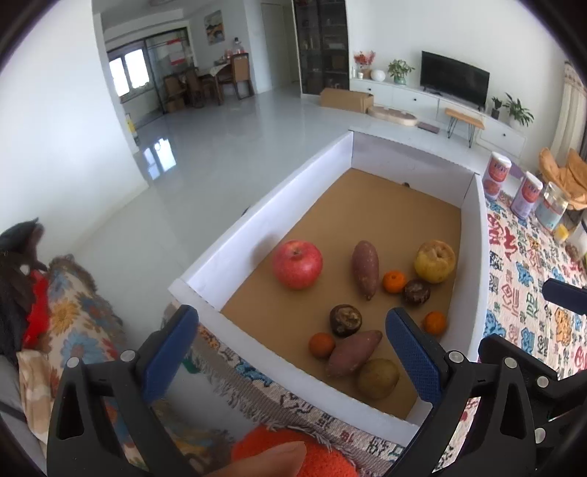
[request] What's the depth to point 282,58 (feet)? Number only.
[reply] 11
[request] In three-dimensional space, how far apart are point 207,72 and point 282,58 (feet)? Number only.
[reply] 5
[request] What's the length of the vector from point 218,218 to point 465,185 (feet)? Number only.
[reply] 4
